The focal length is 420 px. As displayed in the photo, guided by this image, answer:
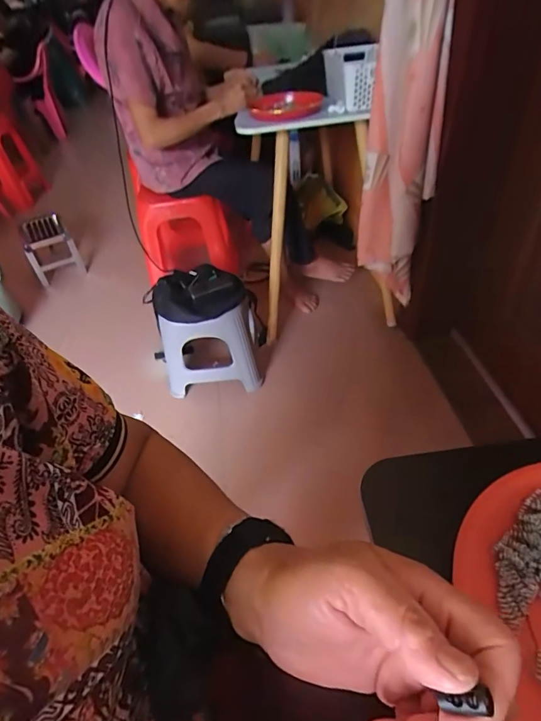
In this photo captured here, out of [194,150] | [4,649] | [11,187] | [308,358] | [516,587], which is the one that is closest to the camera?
[4,649]

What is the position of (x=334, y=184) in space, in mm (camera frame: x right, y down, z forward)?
(288, -789, 1899)

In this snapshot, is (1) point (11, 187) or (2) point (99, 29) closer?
(2) point (99, 29)

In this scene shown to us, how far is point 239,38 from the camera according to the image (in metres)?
2.196

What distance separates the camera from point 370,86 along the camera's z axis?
1.056 m

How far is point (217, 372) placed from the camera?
1356mm

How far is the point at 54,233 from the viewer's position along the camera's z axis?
6.224 ft

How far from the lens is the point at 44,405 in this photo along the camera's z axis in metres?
0.238

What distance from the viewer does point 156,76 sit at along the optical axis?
1158 mm

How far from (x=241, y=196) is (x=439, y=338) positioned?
896 mm

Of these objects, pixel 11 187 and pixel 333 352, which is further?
pixel 11 187

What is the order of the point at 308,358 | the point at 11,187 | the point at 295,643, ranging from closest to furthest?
the point at 295,643
the point at 308,358
the point at 11,187

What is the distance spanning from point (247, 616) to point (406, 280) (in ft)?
4.288

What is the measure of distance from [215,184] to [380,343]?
876mm

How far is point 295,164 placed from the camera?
85.17 inches

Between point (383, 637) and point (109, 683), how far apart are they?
135mm

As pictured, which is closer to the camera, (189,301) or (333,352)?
(189,301)

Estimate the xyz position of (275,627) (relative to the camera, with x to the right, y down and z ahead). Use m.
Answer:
(0.003, 0.129, 0.206)

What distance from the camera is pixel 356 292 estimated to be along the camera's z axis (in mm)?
1684

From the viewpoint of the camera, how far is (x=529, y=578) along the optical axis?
0.258 m

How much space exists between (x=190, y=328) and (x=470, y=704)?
113.7cm

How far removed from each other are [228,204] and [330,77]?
1.695ft

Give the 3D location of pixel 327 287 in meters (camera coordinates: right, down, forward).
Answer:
(0.234, -0.301, 1.743)
